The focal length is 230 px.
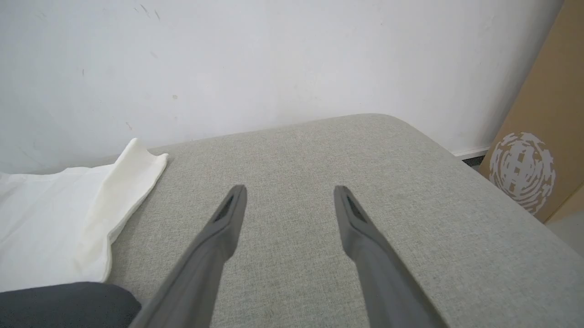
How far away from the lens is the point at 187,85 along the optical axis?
0.481 metres

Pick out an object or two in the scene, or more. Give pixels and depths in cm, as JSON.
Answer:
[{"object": "brown cardboard box", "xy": [542, 136], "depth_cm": 54.5}]

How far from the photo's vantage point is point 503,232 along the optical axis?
0.689ft

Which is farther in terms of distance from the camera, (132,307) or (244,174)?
(244,174)

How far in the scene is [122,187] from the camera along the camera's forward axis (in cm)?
27.2

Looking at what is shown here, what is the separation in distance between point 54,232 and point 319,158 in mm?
319

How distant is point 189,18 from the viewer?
0.411 metres

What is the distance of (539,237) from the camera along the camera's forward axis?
0.205m

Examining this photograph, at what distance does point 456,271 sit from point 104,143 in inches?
26.86

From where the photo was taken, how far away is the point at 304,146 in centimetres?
34.9

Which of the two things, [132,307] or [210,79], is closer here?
[132,307]

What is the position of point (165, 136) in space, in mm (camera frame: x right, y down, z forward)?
(-299, -65, 539)

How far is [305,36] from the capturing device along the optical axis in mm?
467

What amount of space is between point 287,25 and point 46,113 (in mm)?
543

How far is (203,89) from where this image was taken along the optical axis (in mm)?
492

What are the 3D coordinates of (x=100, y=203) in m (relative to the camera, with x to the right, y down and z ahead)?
(-0.209, 0.044, 0.242)

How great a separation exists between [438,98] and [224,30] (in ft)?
1.877

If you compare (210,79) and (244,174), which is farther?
(210,79)
